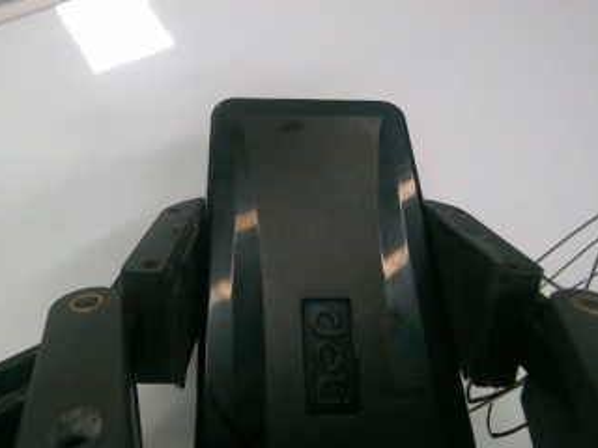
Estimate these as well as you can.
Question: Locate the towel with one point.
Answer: Not visible.

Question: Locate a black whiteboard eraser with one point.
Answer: (320, 271)

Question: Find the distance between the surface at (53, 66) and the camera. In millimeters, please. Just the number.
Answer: 151

